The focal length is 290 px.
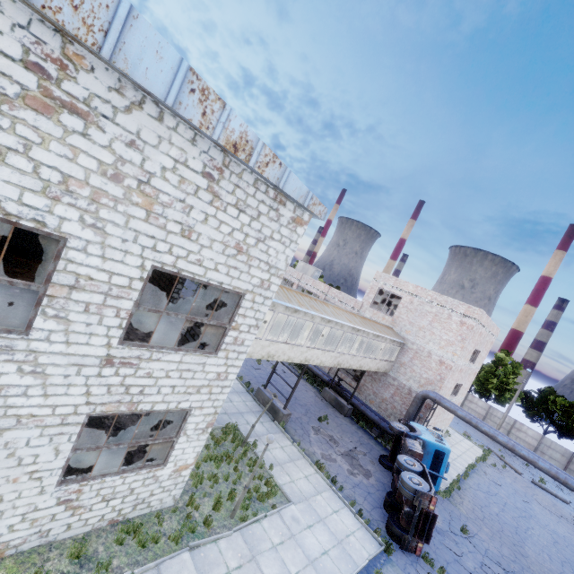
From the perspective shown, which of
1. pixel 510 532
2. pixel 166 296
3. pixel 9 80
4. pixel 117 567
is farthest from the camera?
pixel 510 532

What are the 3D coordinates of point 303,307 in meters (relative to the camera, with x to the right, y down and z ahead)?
(0.85, 1.04, 14.77)

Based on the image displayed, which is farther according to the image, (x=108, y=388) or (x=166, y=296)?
(x=166, y=296)

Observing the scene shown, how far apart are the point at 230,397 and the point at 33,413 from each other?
42.9ft

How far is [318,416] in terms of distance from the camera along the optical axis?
844 inches

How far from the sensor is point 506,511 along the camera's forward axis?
2058 cm

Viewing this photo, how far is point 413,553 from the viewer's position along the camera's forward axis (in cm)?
1282

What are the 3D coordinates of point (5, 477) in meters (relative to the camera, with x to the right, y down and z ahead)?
(-6.17, 4.18, 6.29)

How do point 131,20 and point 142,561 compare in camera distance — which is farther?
point 142,561

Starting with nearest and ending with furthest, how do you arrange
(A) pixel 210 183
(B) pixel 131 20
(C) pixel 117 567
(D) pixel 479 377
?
(B) pixel 131 20 < (A) pixel 210 183 < (C) pixel 117 567 < (D) pixel 479 377

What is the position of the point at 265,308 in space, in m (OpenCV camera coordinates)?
(-0.72, 0.69, 9.38)

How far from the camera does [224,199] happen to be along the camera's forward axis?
7180 mm

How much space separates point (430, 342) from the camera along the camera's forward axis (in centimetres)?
2364

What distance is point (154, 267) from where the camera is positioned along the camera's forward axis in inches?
265

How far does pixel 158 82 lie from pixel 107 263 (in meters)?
3.63

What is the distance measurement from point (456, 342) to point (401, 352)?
4.43 metres

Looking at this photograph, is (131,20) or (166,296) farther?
(166,296)

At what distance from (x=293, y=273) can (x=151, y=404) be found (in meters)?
28.8

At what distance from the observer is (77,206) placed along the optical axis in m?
5.40

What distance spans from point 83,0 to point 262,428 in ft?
58.2

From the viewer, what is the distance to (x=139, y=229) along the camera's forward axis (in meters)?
6.20

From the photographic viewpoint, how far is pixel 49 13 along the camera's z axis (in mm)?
4168

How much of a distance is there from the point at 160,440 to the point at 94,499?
2.04 metres
